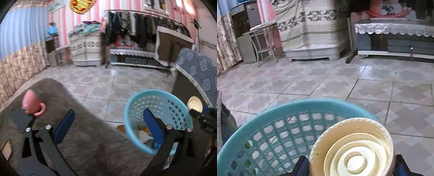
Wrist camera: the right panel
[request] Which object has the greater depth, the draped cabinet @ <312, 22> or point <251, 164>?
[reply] Farther: the draped cabinet @ <312, 22>
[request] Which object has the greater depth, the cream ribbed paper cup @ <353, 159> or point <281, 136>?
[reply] Farther: point <281, 136>
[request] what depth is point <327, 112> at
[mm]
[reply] 294 mm from the camera.
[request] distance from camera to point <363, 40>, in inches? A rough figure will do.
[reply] That's 72 in.
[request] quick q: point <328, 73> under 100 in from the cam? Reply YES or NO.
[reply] YES
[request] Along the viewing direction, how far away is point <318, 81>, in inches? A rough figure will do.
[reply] 61 in or so.
